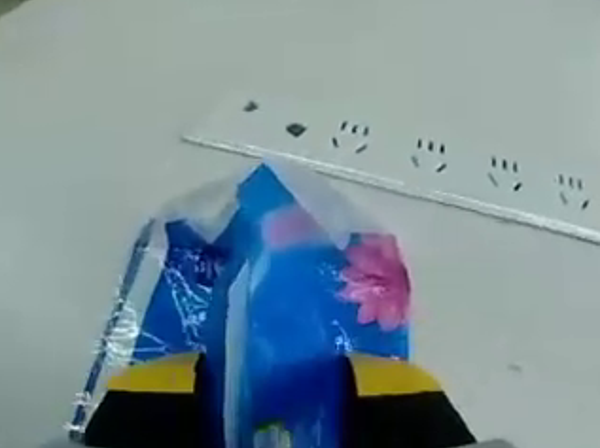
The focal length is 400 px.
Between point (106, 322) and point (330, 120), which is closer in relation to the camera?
point (106, 322)

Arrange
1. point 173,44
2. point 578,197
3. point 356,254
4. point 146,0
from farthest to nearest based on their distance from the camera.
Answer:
point 146,0, point 173,44, point 578,197, point 356,254

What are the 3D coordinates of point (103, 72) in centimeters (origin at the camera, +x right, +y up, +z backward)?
(-14.9, 11.3, -26.2)

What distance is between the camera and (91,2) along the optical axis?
1.247 feet

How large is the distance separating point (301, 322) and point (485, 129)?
175mm

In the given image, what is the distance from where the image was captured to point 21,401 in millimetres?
116

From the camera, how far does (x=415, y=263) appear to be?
15.8cm

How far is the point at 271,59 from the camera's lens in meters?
0.262

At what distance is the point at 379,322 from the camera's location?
0.111 m

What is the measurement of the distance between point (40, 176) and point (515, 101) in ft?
0.992

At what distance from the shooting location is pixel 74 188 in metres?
0.186

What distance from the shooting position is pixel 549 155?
200 mm

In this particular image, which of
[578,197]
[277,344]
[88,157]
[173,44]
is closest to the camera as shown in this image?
[277,344]

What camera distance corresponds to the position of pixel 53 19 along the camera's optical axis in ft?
1.168

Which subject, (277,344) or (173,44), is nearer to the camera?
(277,344)

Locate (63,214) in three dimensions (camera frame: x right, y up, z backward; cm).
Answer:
(-11.7, 0.2, -17.5)

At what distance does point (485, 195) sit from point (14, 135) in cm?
29.1

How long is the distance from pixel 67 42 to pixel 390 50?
29.6cm

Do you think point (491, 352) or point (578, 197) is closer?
point (491, 352)

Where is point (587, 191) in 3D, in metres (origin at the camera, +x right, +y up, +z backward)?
(0.162, 0.013, -0.182)

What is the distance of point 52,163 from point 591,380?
0.946ft

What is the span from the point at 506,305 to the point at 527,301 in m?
0.011

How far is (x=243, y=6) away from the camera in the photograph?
0.331m
